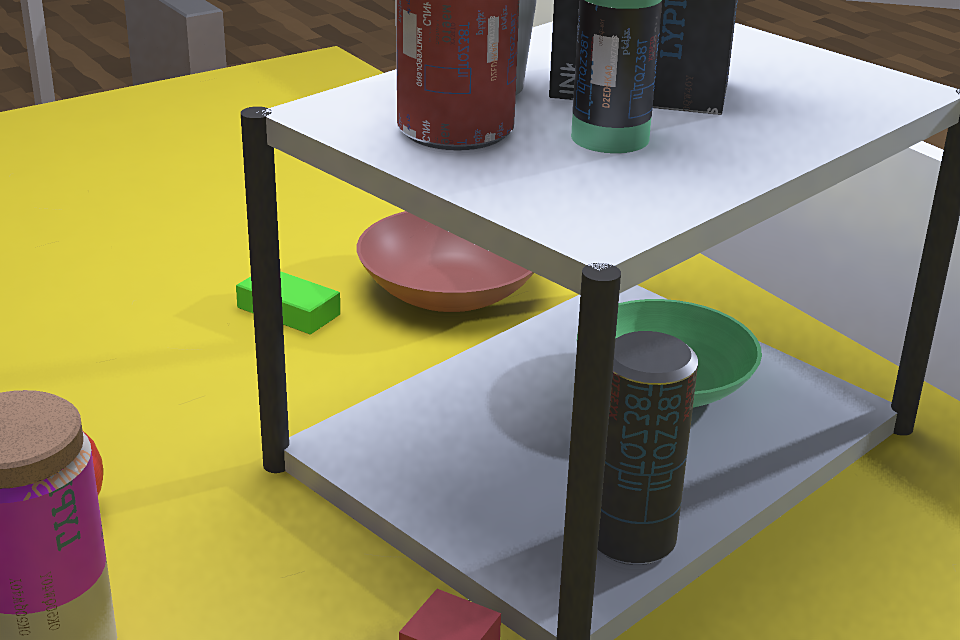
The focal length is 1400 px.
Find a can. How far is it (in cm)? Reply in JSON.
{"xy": [646, 446], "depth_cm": 78.0}
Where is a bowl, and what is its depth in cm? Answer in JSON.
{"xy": [435, 266], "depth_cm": 117.4}
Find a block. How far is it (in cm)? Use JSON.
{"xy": [298, 302], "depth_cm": 107.9}
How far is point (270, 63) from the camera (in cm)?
159.9
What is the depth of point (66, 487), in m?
0.694
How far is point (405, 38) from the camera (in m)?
0.747
